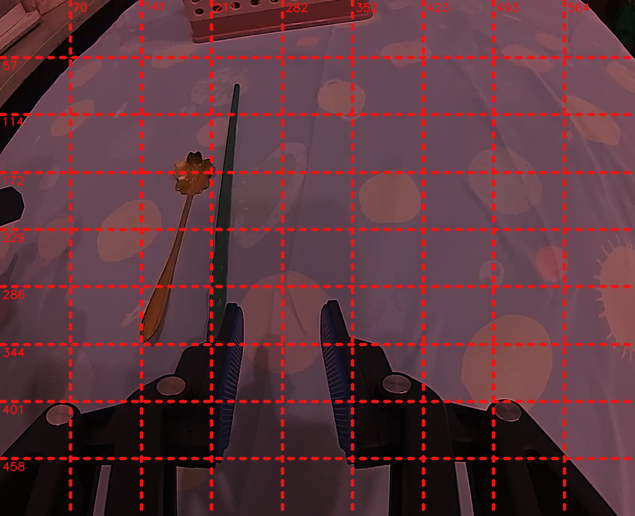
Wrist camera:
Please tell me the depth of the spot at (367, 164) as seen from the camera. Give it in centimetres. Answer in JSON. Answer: {"result_cm": 20.7}
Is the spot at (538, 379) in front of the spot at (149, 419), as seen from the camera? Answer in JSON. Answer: {"result": false}
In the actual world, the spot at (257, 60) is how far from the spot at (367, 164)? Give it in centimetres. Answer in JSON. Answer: {"result_cm": 15.3}
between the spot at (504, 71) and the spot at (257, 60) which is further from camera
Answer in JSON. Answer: {"result": "spot at (257, 60)"}
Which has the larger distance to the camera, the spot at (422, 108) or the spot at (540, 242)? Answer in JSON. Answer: {"result": "spot at (422, 108)"}
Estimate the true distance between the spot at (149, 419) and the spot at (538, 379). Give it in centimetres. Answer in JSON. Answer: {"result_cm": 15.4}
